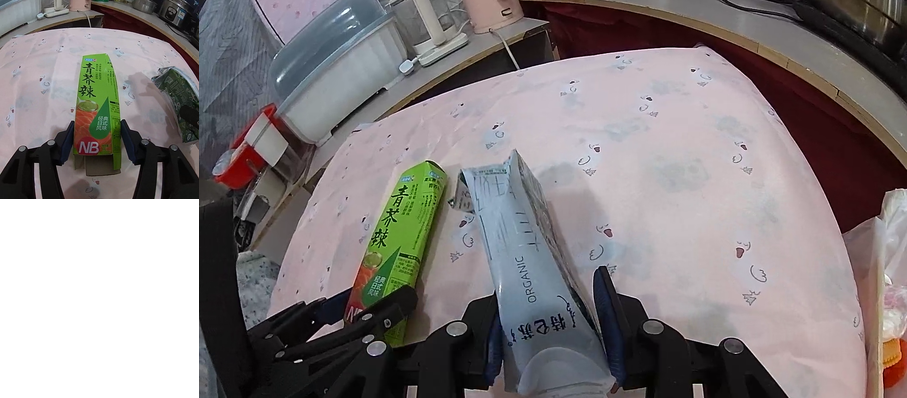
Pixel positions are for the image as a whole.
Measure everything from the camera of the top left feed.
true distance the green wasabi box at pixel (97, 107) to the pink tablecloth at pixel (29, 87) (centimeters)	13
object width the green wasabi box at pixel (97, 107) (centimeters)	5
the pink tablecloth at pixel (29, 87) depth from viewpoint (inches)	6
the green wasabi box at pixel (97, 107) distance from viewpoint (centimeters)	12
